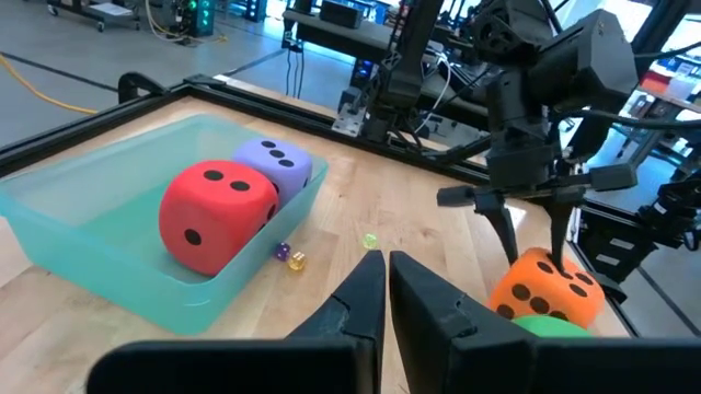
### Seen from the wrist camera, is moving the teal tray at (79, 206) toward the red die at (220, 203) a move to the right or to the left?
right

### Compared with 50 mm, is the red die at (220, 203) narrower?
nope

